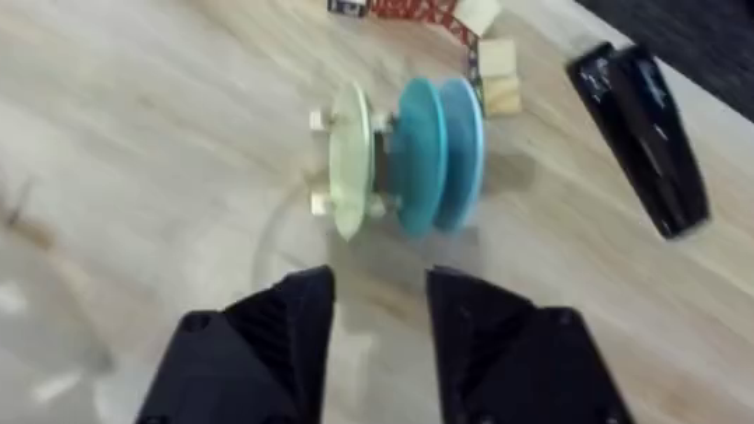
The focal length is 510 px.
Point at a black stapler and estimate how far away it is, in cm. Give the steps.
Pixel: (617, 79)
Endpoints: (599, 46), (701, 223)
Apparent size = √((701 − 599)² + (223 − 46)²) = 204 px
Actual size ≈ 17.1 cm
Depth = focal length × actual size / apparent size = 510 × 17.1 / 204 = 42.8 cm
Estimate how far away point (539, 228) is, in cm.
45.2
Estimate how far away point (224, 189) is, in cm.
42.3
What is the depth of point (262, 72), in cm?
41.7
